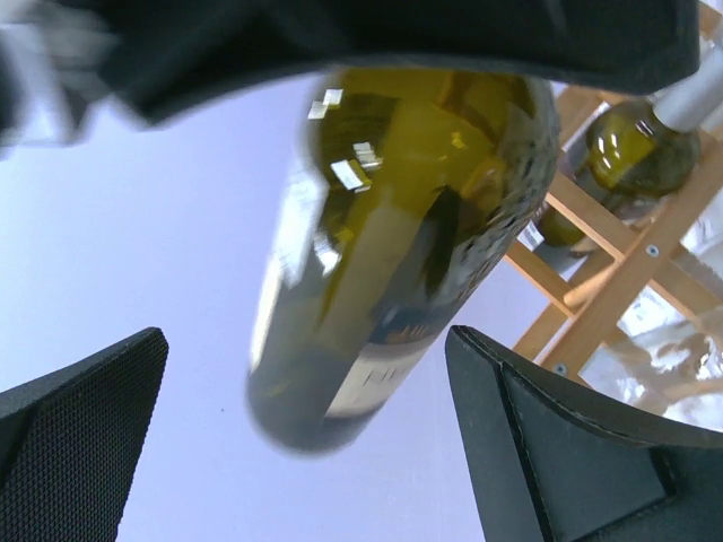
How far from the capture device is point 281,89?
0.688 metres

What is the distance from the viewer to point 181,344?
597 millimetres

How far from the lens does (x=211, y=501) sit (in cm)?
56.0

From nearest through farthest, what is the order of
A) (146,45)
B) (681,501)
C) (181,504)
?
(681,501) < (146,45) < (181,504)

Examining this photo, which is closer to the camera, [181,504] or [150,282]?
[181,504]

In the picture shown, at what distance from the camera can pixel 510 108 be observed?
0.128 m

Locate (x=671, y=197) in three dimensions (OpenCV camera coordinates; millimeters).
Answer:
(207, -49, 339)

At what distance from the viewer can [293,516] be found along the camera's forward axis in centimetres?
56.6

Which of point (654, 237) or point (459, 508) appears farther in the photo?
point (459, 508)

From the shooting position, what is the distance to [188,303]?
608 millimetres

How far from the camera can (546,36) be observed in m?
0.105

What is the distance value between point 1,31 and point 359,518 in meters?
0.589

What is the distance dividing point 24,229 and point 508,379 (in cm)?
69.8

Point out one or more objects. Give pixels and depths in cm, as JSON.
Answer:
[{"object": "wine rack", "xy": [626, 277], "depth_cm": 31.7}]

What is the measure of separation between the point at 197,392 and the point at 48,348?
0.196m

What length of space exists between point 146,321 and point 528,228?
45.7cm

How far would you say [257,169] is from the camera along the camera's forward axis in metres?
0.657

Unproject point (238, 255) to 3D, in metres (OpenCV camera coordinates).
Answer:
(-0.160, -0.020, 0.628)
